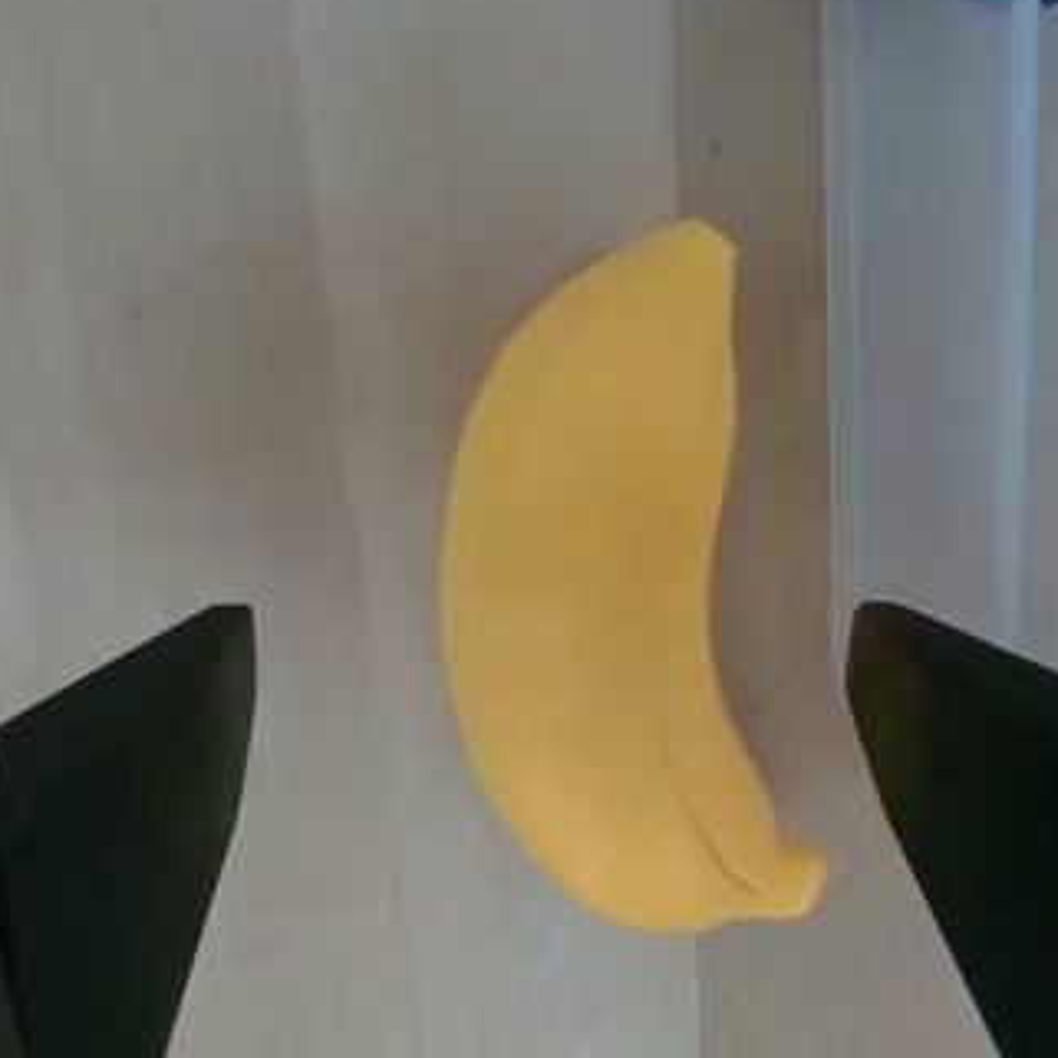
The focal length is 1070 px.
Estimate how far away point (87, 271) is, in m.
0.14
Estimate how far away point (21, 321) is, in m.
0.14
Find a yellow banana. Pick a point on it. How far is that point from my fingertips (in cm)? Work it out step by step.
Where the fingertips would meet: pixel (566, 661), depth ≈ 11.0 cm
Yellow banana: pixel (614, 772), depth ≈ 13.1 cm
Forward = object depth - fingertip depth = 13.1 - 11.0 = 2.1 cm
Right of the fingertips ≈ 0.8 cm
Down from the fingertips ≈ 1.7 cm
Straight-line distance = √(forward² + right² + down²) = √(2.1² + 0.8² + 1.7²) = 2.8 cm
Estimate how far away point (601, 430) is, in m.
0.12
